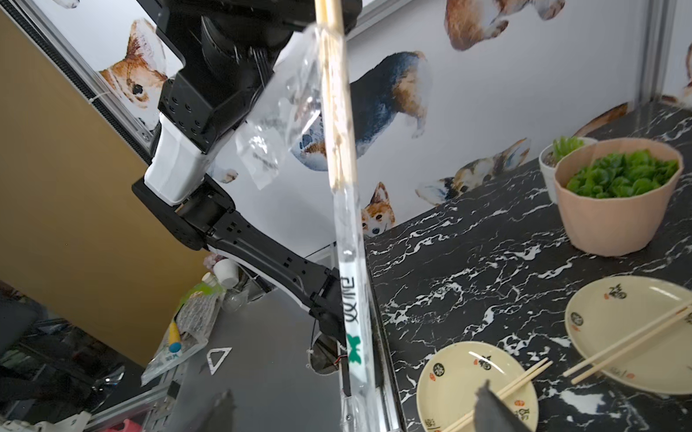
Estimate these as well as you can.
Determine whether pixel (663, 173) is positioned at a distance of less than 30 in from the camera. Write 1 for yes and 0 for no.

1

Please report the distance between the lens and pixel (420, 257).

24.7 in.

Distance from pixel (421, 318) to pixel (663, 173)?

15.0 in.

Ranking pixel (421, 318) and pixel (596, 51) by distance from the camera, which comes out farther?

Pixel (596, 51).

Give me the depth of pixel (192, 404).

24.7 in.

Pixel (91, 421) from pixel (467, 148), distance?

43.5 in.

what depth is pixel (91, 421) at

27.8 in.

